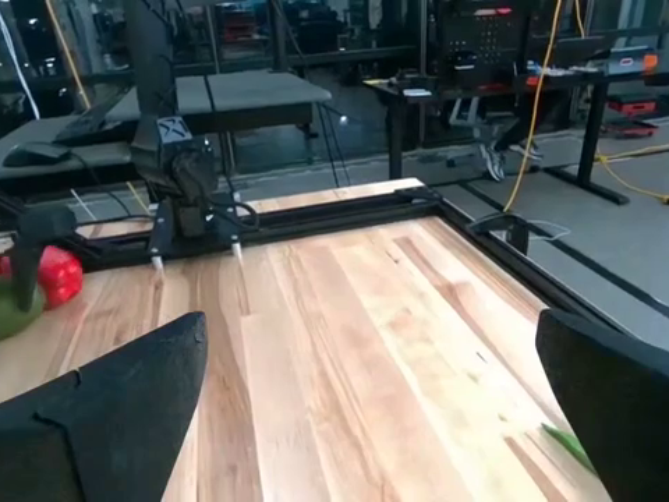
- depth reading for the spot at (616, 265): 7 feet
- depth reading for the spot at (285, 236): 2 feet
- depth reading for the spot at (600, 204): 9 feet
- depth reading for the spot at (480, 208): 9 feet
